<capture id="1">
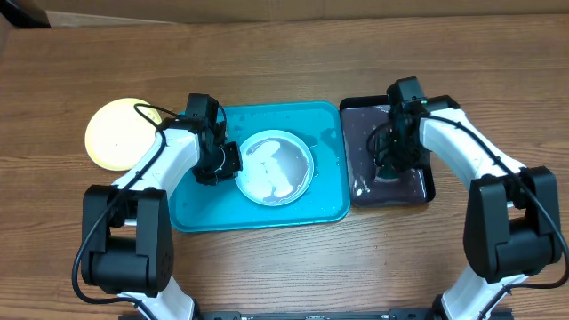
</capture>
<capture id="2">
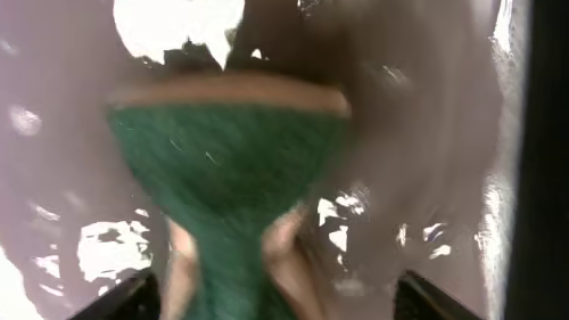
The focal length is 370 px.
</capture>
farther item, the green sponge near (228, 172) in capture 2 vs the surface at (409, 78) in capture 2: The surface at (409, 78) in capture 2.
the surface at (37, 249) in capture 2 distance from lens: 12.0 cm.
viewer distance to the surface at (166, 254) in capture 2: 12.2 cm.
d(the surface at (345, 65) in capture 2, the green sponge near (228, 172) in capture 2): 4.5 cm.
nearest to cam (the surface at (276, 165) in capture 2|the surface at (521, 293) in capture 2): The surface at (276, 165) in capture 2.
